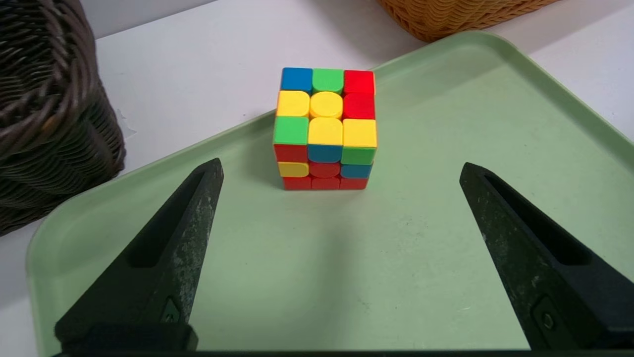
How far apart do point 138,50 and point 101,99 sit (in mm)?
143

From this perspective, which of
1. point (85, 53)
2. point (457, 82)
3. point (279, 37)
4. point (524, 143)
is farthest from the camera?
point (279, 37)

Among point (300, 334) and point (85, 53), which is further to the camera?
point (300, 334)

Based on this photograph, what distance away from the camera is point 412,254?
19.7 centimetres

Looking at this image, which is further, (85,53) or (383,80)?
(383,80)

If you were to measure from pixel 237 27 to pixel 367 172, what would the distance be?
0.207m

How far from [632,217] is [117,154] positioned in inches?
13.58

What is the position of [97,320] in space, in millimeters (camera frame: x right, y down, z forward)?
(-43, 27, 62)

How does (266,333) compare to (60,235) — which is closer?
(266,333)

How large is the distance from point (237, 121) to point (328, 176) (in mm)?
96

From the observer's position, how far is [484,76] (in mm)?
268

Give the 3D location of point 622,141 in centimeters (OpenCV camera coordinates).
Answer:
(22.2, -2.8, 22.9)

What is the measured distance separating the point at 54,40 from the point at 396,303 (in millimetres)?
215

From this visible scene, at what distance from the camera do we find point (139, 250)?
7.9 centimetres

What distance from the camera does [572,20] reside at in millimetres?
307

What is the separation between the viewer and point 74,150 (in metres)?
0.162

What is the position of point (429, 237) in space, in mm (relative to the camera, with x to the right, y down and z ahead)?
(72, 36, 202)

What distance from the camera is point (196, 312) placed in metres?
0.181

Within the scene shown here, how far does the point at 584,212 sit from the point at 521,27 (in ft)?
0.633

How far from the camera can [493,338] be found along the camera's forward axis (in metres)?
0.175

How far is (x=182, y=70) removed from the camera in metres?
0.275

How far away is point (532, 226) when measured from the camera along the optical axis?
0.089m

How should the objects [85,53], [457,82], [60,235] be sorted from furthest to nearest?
[457,82] → [60,235] → [85,53]
